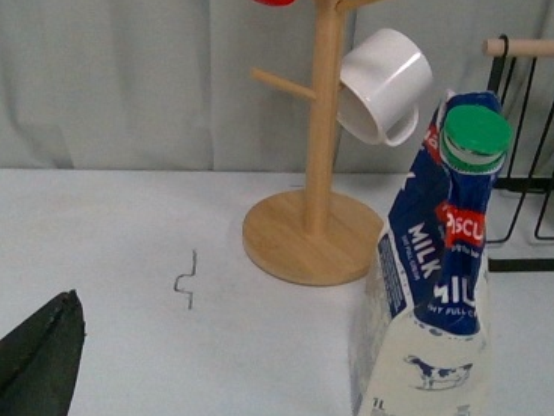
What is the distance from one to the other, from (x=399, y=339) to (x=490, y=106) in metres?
0.127

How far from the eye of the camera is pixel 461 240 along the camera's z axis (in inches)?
11.11

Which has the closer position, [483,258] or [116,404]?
[483,258]

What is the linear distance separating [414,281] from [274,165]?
314 mm

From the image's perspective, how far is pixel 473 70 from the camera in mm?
543

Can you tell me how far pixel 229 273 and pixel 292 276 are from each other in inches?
2.09

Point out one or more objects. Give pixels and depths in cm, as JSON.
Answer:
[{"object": "milk", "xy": [432, 284], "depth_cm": 29.9}]

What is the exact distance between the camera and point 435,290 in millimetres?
295

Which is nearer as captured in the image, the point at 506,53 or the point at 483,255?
the point at 483,255

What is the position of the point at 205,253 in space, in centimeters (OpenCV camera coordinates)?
(-6.1, 3.9, 51.4)

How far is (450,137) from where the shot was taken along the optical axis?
26.9 centimetres

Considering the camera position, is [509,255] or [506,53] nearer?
[506,53]

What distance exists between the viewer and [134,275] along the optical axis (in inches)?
19.22

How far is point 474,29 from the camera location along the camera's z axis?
0.521 meters

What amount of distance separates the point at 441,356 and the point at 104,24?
373 mm

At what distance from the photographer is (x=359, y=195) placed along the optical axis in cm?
59.2

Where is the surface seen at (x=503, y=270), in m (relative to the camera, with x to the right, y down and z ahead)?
(0.188, 0.051, 0.507)

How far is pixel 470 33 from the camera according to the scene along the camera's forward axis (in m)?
0.520
